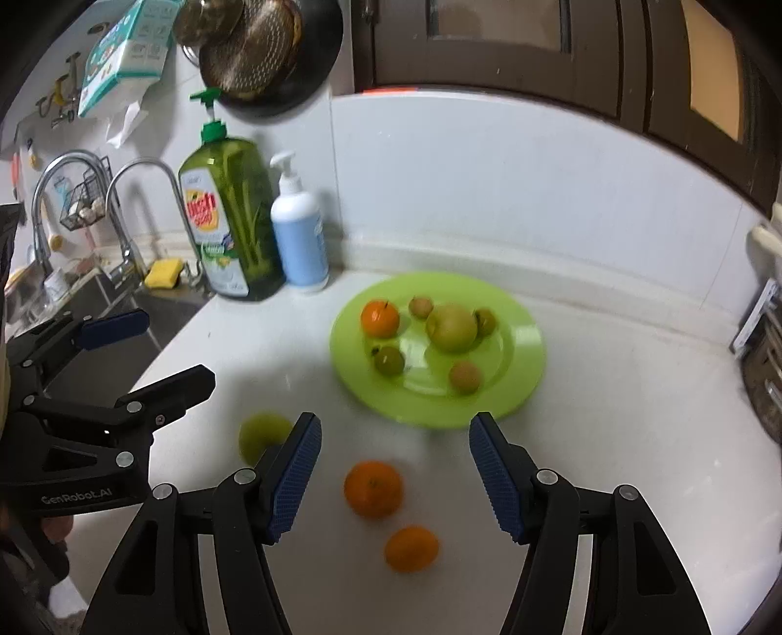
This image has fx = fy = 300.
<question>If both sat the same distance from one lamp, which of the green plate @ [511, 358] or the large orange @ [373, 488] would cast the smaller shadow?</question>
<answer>the large orange</answer>
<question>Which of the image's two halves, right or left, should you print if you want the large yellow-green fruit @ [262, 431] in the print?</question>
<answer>left</answer>
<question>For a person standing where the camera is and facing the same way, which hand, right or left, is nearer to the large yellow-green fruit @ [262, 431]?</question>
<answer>left</answer>
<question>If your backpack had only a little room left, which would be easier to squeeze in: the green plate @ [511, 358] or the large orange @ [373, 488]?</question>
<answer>the large orange</answer>
